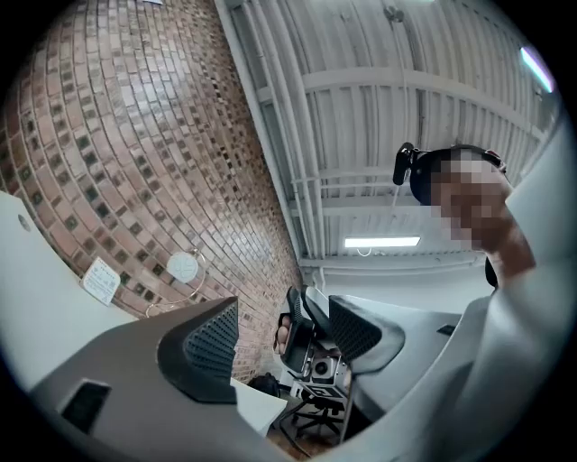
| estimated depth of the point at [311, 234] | 2.24m. |
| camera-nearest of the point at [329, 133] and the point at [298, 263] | The point at [329, 133]. |
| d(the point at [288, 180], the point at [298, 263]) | 1.66m. |
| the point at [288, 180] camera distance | 2.13m. |
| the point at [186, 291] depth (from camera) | 0.59m. |
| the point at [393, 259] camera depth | 2.49m. |
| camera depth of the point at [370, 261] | 2.62m. |
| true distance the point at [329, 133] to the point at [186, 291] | 2.14m. |
